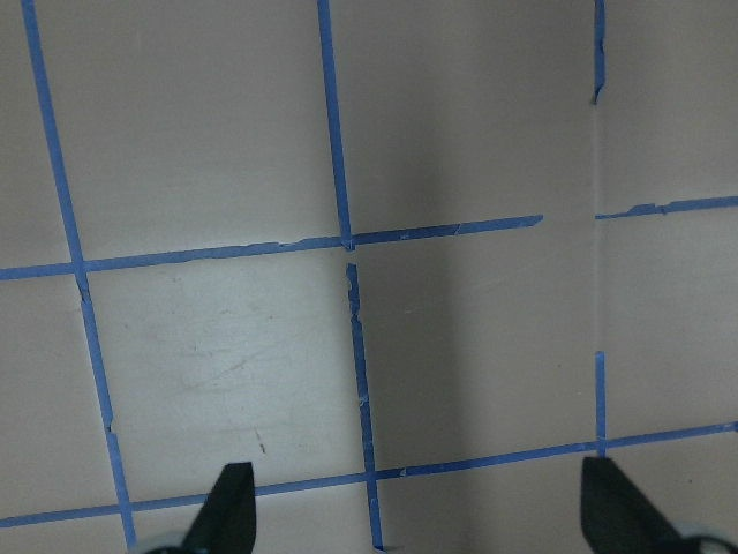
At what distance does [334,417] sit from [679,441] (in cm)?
36.7

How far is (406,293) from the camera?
0.51 meters

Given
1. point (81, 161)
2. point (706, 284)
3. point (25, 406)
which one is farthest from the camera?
point (706, 284)

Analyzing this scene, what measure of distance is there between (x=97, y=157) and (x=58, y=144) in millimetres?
33

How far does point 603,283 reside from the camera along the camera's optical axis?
526mm

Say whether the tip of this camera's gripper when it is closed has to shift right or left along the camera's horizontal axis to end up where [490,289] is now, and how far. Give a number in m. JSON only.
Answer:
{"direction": "right", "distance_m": 0.102}

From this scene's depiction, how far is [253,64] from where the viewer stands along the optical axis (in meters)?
0.46

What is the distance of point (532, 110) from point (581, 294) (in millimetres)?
184

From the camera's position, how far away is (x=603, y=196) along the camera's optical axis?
0.51 meters

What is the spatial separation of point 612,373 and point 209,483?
0.42 meters

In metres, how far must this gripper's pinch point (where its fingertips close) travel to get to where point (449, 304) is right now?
0.36

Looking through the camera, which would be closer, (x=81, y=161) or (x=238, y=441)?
(x=81, y=161)

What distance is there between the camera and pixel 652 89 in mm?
496

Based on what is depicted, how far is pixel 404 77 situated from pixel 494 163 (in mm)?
112

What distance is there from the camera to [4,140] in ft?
1.49

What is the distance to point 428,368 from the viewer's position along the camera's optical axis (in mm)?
525

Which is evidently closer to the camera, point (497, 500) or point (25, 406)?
point (25, 406)

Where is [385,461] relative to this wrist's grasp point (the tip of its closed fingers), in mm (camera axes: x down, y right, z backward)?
(126, 1, -379)

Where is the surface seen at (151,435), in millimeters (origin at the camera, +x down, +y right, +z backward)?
(150, -211, -512)

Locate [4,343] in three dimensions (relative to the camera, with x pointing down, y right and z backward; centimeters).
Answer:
(5.8, -33.4, -48.4)

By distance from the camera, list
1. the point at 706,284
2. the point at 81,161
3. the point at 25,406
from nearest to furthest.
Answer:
the point at 81,161, the point at 25,406, the point at 706,284

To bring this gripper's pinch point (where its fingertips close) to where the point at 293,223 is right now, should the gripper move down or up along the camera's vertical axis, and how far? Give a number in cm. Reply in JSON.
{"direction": "up", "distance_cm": 10.8}

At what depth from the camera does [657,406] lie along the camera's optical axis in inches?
21.90

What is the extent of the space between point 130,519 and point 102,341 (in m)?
0.18

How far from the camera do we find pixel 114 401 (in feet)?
1.65

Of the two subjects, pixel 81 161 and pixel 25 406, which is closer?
pixel 81 161

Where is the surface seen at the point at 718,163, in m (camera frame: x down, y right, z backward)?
(-0.112, 0.335, -0.515)
